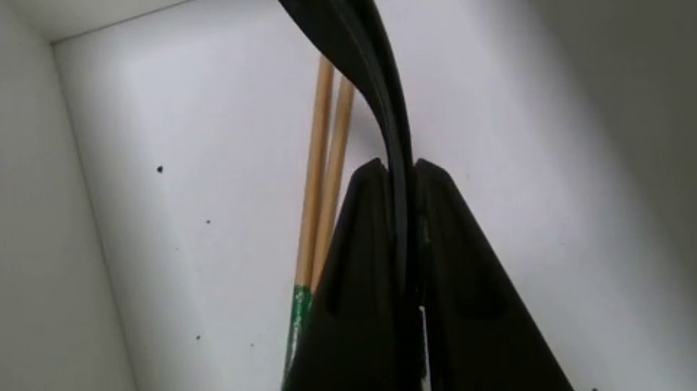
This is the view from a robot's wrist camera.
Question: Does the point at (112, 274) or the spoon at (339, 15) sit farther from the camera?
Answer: point at (112, 274)

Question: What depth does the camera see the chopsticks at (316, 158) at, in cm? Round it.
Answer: 22

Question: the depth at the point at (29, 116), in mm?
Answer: 196

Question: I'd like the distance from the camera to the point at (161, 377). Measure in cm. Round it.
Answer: 20

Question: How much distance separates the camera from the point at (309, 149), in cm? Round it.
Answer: 22

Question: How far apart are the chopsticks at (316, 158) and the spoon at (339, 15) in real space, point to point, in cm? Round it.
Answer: 11

